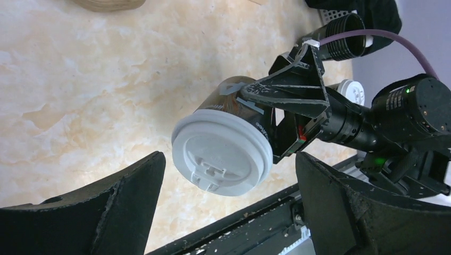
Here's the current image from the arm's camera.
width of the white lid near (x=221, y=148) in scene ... 8.6 centimeters.
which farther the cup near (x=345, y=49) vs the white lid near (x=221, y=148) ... The cup.
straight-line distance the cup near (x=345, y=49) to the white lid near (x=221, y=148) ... 40.2 centimeters.
